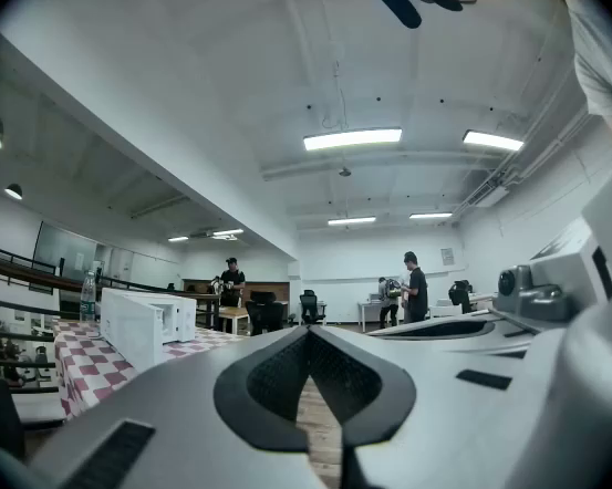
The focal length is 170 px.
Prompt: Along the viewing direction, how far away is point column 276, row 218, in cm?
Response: ~395 centimetres.

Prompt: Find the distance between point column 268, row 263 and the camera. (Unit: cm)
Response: ~560 centimetres.

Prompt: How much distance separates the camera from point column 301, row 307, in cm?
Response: ~408 centimetres.

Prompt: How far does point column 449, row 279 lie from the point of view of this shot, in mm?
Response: ~4365 millimetres.

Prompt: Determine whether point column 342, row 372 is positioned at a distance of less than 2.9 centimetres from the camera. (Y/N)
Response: N.

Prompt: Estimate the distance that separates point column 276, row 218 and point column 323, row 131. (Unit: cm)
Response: ~220 centimetres.

